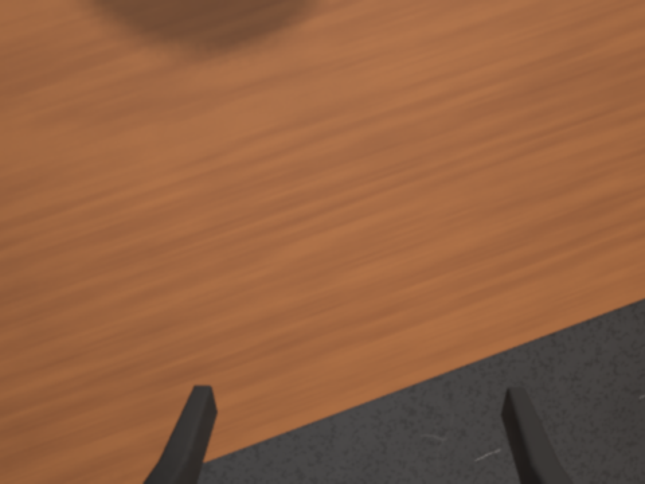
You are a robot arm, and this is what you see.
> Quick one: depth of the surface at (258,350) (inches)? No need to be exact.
7
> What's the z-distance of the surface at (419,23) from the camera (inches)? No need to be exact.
6
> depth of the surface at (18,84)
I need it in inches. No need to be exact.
6
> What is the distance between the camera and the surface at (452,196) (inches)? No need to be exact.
7
